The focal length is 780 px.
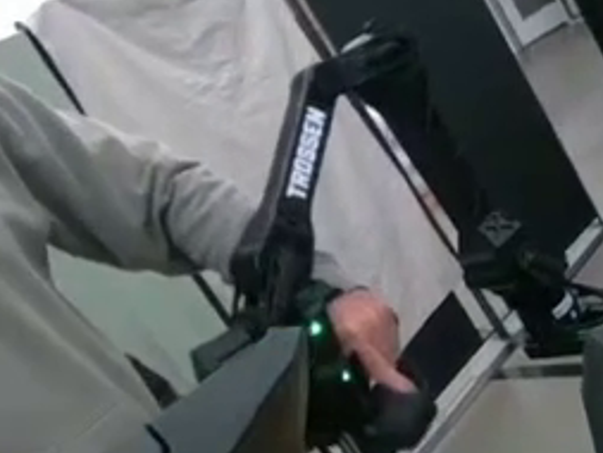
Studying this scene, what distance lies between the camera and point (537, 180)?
297.3cm

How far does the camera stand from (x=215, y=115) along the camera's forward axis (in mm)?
2445

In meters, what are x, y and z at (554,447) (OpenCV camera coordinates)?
(0.747, 0.650, 2.207)

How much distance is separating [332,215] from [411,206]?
358 millimetres

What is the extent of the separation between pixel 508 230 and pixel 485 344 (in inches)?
84.37

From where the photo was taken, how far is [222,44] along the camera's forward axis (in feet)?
8.256

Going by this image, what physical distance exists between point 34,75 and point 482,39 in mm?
1725

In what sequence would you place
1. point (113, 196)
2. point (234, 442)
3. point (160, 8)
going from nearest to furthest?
point (234, 442), point (113, 196), point (160, 8)

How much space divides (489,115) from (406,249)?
0.629 metres

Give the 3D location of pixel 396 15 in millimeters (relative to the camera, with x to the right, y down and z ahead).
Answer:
(362, -788, 2856)

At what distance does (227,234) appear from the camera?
650 mm

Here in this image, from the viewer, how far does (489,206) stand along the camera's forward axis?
827mm

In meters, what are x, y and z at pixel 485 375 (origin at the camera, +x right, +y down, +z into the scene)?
(0.680, 0.549, 2.787)

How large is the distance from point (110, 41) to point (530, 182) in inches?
64.30

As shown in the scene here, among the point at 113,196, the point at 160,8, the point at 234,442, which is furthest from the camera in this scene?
the point at 160,8

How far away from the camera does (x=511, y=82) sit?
10.010 ft

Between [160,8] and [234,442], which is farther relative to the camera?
[160,8]

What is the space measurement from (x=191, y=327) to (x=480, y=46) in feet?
5.358

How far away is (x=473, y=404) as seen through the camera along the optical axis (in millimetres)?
2713

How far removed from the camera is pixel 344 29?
8.934ft

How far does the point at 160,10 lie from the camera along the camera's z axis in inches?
95.26
